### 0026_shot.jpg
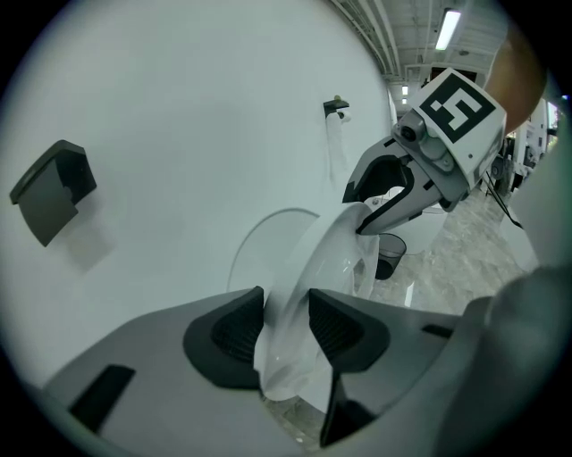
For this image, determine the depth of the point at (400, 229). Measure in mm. The point at (400, 229) sits about 828 millimetres away.
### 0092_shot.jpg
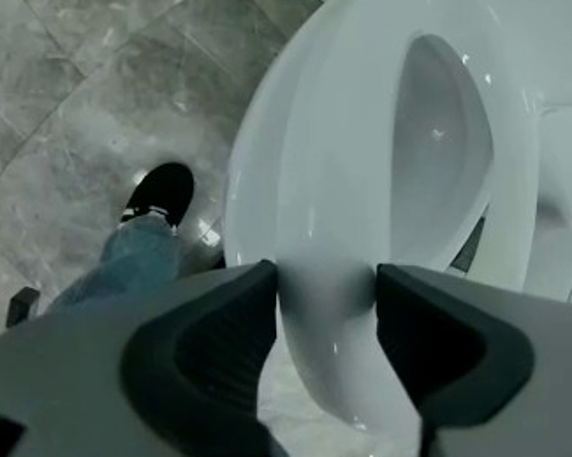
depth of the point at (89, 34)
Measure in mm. Close to 386 millimetres.
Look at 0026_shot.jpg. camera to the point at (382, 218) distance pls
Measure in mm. It's about 123 millimetres away.
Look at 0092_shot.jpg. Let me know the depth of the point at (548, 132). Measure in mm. The camera is 599 millimetres from the point at (548, 132).
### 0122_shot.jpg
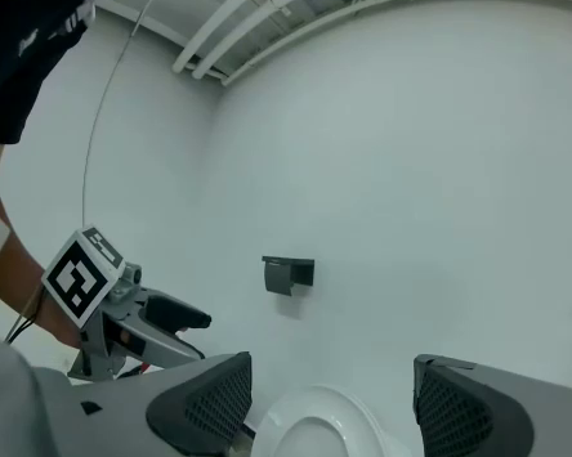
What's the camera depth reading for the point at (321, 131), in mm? Looks like 806 millimetres.
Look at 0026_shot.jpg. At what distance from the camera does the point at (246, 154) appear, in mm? 390 millimetres, roughly.
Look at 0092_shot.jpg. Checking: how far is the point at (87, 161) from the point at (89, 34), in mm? About 261 millimetres apart.
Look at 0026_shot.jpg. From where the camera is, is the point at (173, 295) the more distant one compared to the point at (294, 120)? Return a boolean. false
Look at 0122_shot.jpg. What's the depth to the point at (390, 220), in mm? Roughly 535 millimetres from the viewpoint.
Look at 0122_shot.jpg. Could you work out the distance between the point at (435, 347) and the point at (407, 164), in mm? roughly 570 millimetres
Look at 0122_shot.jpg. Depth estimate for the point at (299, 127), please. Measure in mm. Estimated at 907 millimetres.
